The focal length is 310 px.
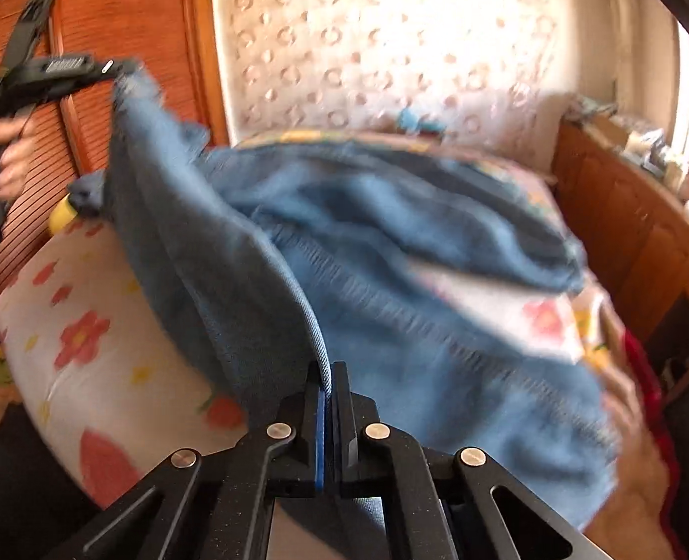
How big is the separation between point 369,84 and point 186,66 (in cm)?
122.9

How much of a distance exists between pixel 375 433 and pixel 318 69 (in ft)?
7.442

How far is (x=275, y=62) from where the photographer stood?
71.02 inches

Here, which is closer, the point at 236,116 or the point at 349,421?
the point at 349,421

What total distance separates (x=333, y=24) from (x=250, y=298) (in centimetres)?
219.9

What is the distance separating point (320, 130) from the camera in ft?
6.824

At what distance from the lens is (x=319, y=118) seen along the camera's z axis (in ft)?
6.650

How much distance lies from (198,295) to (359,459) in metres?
0.114

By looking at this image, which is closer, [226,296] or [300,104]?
[226,296]

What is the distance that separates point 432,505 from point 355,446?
0.028m

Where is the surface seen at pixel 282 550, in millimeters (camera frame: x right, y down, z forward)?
(-26, 116, 97)

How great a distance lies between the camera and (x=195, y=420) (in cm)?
14.4

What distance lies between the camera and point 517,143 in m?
1.752

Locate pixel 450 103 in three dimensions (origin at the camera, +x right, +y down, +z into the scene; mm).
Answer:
(696, -1149, 1752)

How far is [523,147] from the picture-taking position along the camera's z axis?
5.735ft

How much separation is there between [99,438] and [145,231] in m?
0.139

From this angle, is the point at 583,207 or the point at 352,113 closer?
the point at 583,207

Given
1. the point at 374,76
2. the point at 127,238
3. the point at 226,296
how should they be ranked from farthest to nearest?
the point at 374,76 → the point at 127,238 → the point at 226,296

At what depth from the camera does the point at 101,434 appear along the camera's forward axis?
0.128m

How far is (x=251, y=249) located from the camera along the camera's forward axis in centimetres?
12.8

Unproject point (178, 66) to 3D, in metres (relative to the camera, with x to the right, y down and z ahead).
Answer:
(-0.667, -0.887, 0.940)

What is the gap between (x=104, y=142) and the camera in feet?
2.367

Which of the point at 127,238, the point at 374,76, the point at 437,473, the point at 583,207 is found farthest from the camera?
the point at 374,76
